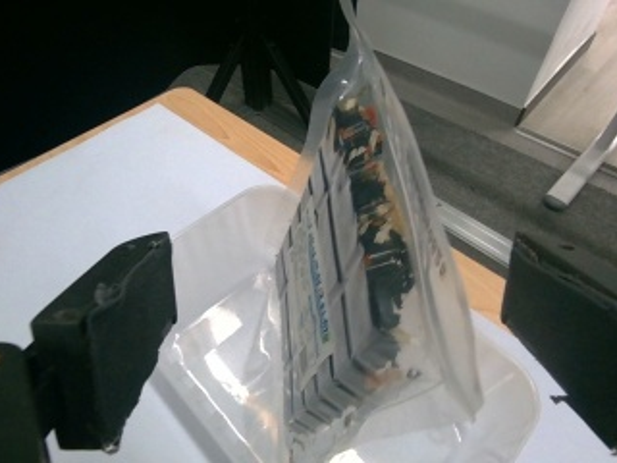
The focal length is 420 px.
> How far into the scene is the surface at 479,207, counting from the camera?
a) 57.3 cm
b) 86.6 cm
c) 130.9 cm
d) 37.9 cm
c
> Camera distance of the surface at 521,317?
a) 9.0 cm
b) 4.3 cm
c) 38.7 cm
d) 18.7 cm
a
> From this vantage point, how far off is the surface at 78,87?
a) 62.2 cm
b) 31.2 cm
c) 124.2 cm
c
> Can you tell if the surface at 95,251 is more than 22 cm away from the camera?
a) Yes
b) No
a
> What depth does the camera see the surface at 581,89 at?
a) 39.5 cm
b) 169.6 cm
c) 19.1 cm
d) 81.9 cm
b
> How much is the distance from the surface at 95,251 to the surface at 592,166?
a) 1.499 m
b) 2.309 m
a
